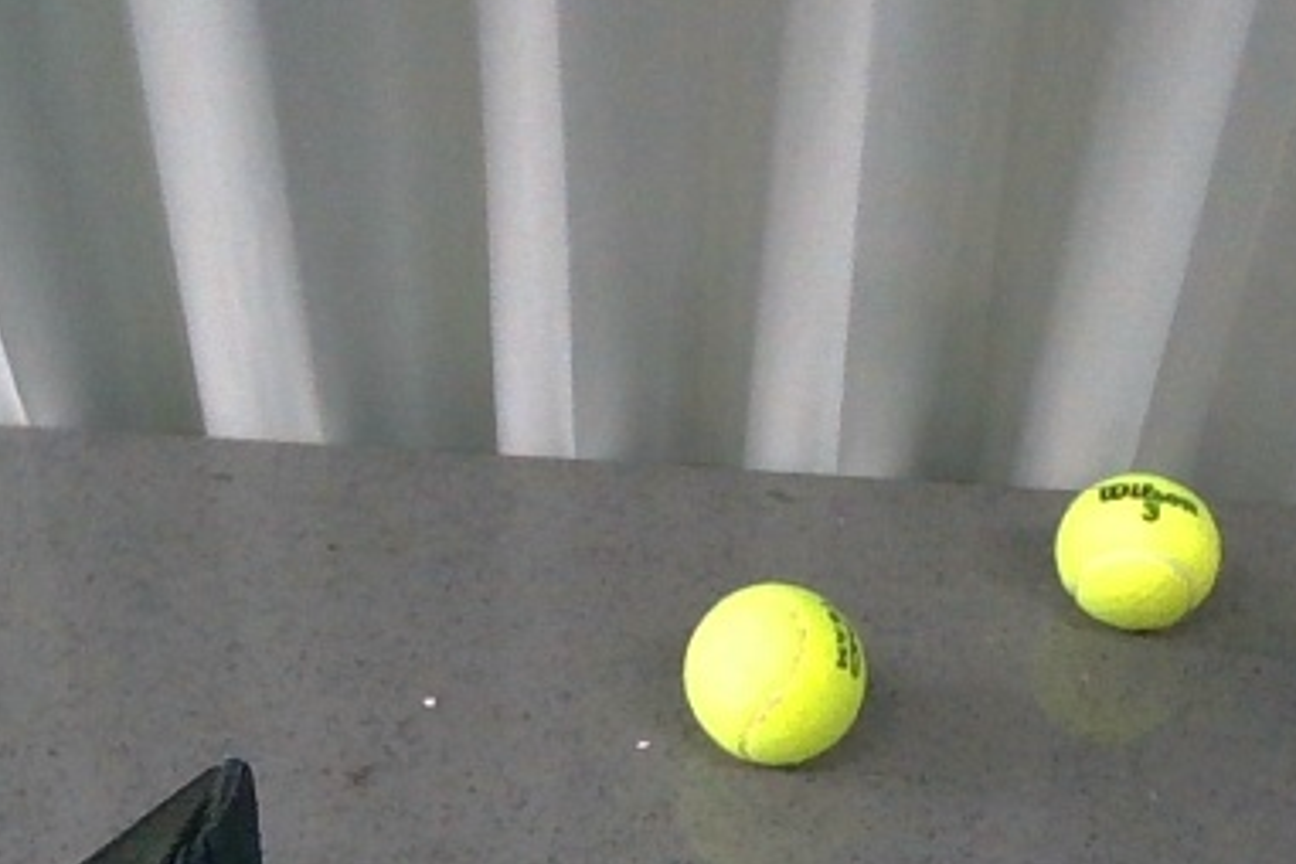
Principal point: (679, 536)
Using the camera axes x right, y down, z forward, what are the x, y, z coordinates of the Wilson ball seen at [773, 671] in mm?
Answer: (33, 48, 480)
